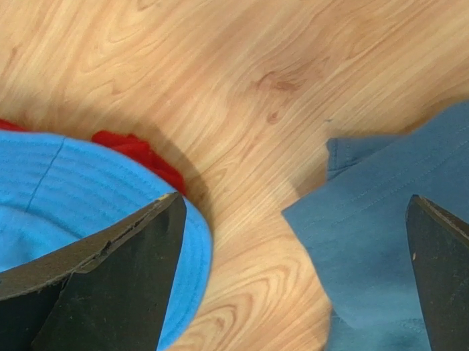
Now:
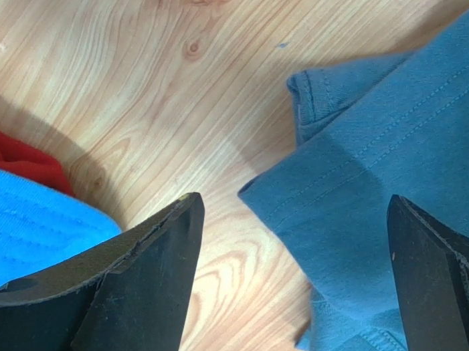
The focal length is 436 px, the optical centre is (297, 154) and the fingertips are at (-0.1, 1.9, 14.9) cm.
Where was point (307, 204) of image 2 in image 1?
[325, 228]
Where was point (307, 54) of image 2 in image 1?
[344, 128]
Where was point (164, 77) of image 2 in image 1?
[254, 132]
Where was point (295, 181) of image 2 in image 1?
[318, 208]
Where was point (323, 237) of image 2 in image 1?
[335, 255]
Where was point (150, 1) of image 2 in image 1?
[253, 85]
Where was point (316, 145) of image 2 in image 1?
[334, 185]
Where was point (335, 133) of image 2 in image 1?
[347, 178]
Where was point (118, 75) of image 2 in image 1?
[227, 127]
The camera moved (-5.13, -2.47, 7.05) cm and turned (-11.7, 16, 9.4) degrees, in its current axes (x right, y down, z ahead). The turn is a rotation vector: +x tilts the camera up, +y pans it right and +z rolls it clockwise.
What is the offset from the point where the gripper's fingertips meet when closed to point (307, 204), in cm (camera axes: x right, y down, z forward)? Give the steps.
In image 1: (325, 228)
Lens distortion: small
Without the rotation = (325, 228) rotated by (11.7, -16, -9.4) degrees = (207, 143)
Parallax in x = 207 - 307 = -100 px
Pixels from centre = 207 - 297 = -90 px
Depth = (focal length · move right - pixels from centre · move ahead) / parallax = (436 · (-5.13) - (-90) · 7.05) / (-100) = (-2236.68 - (-634.5)) / (-100) = -1602.18 / (-100) = 16.0 cm
Right of the camera = (x - centre x) · depth / focal length = (307 - 297) · 16.0 / 436 = 0.4 cm
Down from the camera = (y - centre y) · depth / focal length = (204 - 154) · 16.0 / 436 = 1.8 cm
Offset = (right, down, depth) - fingertips = (0.4, 1.8, 16.0) - (-0.1, 1.9, 14.9) = (0.5, -0.1, 1.1) cm
Would closing now pinch that exact spot? maybe
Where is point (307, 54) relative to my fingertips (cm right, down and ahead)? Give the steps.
In image 1: (344, 128)
Lens distortion: small
Without the rotation = (344, 128) rotated by (11.7, -16, -9.4) degrees = (208, 38)
Parallax in x = 208 - 307 = -99 px
Pixels from centre = 208 - 297 = -89 px
Depth = (focal length · move right - pixels from centre · move ahead) / parallax = (436 · (-5.13) - (-89) · 7.05) / (-99) = (-2236.68 - (-627.45)) / (-99) = -1609.23 / (-99) = 16.3 cm
Right of the camera = (x - centre x) · depth / focal length = (307 - 297) · 16.3 / 436 = 0.4 cm
Down from the camera = (y - centre y) · depth / focal length = (54 - 154) · 16.3 / 436 = -3.7 cm
Offset = (right, down, depth) - fingertips = (0.4, -3.7, 16.3) - (-0.1, 1.9, 14.9) = (0.5, -5.6, 1.4) cm
Would closing now pinch that exact spot? no
